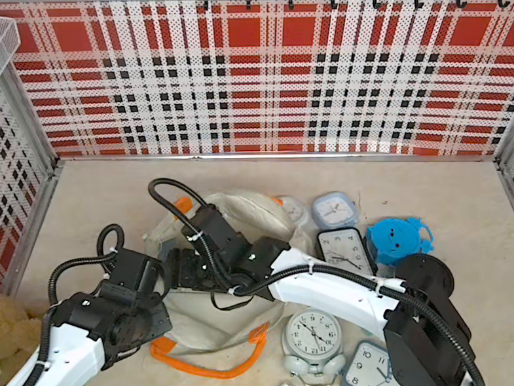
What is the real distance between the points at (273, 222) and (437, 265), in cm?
37.4
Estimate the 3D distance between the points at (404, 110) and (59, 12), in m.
0.808
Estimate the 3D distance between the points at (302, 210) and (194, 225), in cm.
45.0
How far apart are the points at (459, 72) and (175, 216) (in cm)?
77.0
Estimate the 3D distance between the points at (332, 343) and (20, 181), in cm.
81.9
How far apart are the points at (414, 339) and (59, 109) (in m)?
0.979
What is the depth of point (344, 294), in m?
0.585
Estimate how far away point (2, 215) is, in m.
1.065
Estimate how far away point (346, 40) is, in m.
1.030
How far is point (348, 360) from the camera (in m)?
0.854
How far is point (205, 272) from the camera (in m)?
0.761
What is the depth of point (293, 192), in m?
1.124
